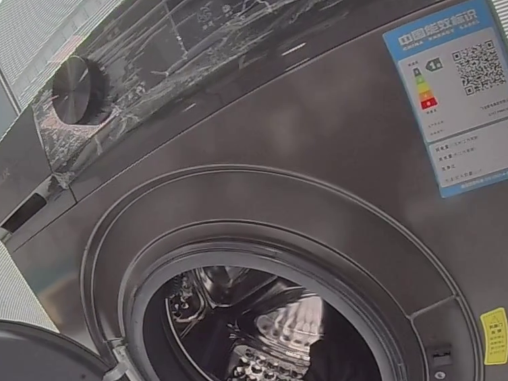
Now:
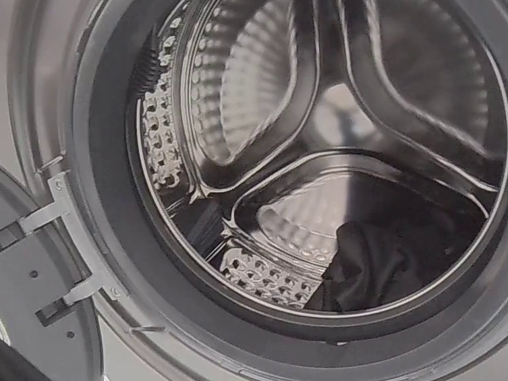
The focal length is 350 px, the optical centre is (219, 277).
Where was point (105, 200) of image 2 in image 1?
[155, 365]
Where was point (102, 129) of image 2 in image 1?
[149, 326]
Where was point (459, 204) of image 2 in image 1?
hidden
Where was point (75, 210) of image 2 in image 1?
[134, 367]
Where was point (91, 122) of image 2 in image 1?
[143, 327]
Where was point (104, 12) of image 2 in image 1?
[148, 281]
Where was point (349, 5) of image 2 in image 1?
hidden
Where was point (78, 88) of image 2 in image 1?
[134, 312]
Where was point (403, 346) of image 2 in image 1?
out of view
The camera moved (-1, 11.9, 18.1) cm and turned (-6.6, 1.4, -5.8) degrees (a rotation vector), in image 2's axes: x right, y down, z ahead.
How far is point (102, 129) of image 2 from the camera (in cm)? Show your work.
In image 1: (149, 326)
Lens distortion: too large to triangulate
Depth ≈ 25.5 cm
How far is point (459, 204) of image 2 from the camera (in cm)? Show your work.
In image 1: hidden, so can't triangulate
Depth ≈ 40.1 cm
